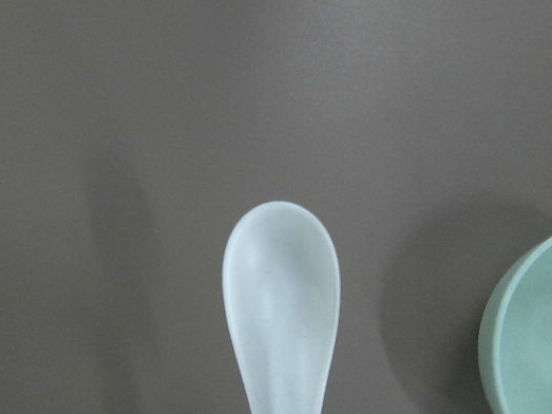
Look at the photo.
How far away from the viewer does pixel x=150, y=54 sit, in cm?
29.5 cm or so.
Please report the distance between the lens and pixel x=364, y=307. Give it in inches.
10.7 in, roughly.
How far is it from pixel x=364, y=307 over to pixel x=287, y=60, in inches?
About 6.0 in, straight-line.
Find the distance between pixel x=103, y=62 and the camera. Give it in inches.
Estimated at 11.5 in.
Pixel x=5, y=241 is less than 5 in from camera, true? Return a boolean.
false
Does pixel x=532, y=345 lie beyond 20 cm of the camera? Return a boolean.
true
